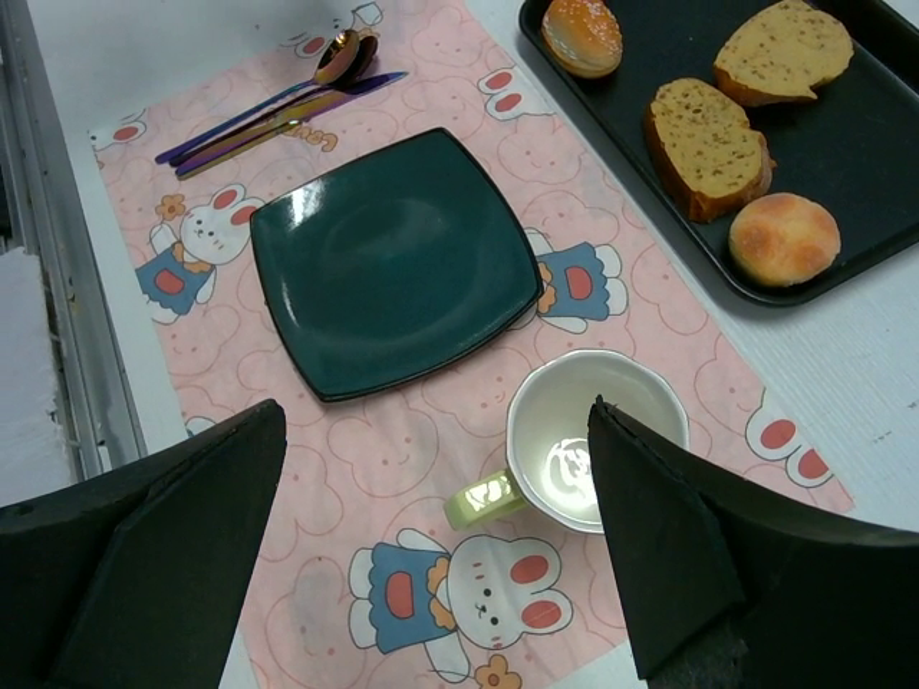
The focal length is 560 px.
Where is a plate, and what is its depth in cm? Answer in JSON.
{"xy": [397, 264], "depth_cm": 40.5}
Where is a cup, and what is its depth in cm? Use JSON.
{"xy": [547, 477], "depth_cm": 27.7}
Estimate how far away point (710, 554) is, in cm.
8.3
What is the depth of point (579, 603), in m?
0.326
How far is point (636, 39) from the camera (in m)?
0.470
